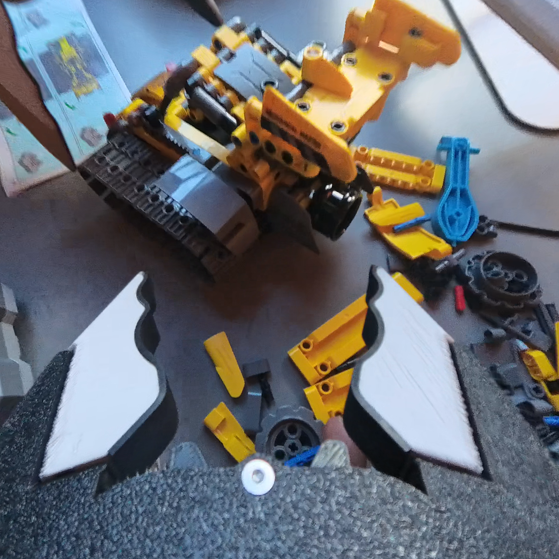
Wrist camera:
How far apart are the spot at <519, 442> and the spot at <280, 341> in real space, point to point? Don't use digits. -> Twelve centimetres.
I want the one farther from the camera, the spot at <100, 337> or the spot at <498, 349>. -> The spot at <498, 349>.
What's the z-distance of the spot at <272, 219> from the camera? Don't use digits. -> Eighteen centimetres.
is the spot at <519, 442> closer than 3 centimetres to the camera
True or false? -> False.
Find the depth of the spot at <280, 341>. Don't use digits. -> Eighteen centimetres.
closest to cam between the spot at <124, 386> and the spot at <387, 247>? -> The spot at <124, 386>.
